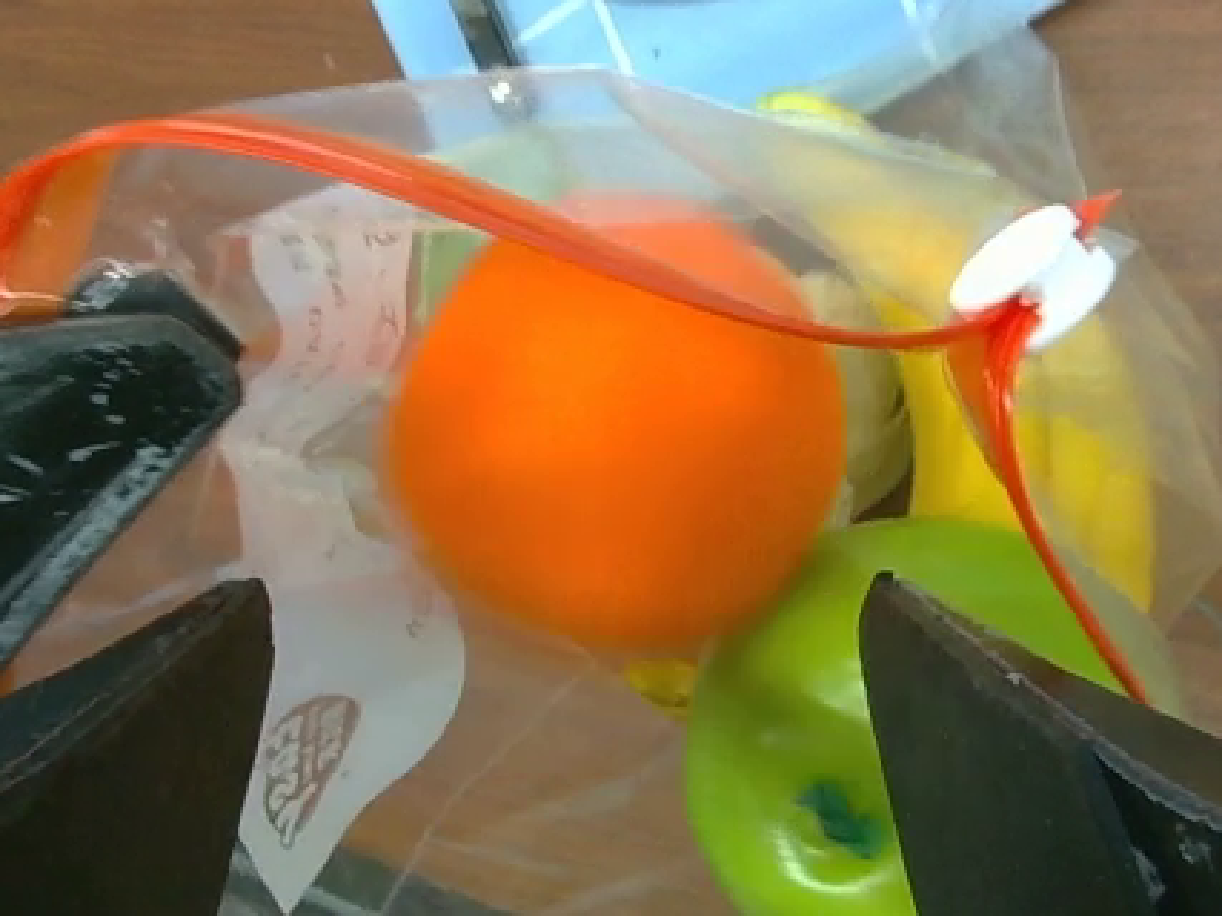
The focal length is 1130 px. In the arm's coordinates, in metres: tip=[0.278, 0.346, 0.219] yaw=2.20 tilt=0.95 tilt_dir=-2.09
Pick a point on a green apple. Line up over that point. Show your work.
Green apple: pixel (788, 754)
Spot straight below the gripper: (693, 568)
Gap right in the image: about 0.012 m
Gap up in the image: about -0.033 m
Image right, in the arm's axes = (cos(yaw), sin(yaw)) = (cos(2.20), sin(2.20)) = (-0.589, 0.808)
Image up, in the arm's axes = (-sin(yaw), cos(yaw)) = (-0.808, -0.589)
Move = gap right * image right + gap up * image up = 0.012 * (-0.589, 0.808) + (-0.033) * (-0.808, -0.589) = (0.020, 0.029) m
New position = tip + move = (0.278, 0.346) + (0.020, 0.029) = (0.298, 0.375) m
Length of the move = sqrt(0.020^2 + 0.029^2) = 0.035 m
Lined up already (within 0.02 m)? 0.035 >= 0.02, so no
